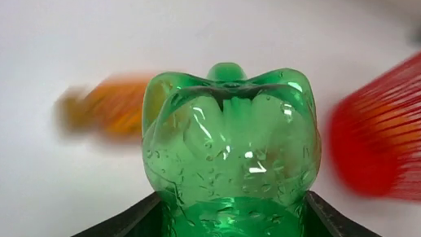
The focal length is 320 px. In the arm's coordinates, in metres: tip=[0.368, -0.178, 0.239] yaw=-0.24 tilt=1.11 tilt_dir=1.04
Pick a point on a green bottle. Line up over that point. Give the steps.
Green bottle: at (232, 199)
Spot straight below the gripper: (236, 197)
Gap right in the picture ≈ -0.021 m
Gap up in the picture ≈ -0.002 m
Picture right, in the arm's axes = (cos(yaw), sin(yaw)) = (cos(-0.24), sin(-0.24)) = (0.971, -0.238)
Picture up, in the arm's axes = (-sin(yaw), cos(yaw)) = (0.238, 0.971)
Move = gap right × picture right + gap up × picture up = -0.021 × (0.971, -0.238) + (-0.002) × (0.238, 0.971) = (-0.021, 0.003) m
New position = tip + move = (0.368, -0.178) + (-0.021, 0.003) = (0.347, -0.175) m
Distance to move = √((-0.021)² + 0.003²) = 0.021 m
Lined up before the move (within 0.02 m)? 0.021 ≥ 0.02, so no
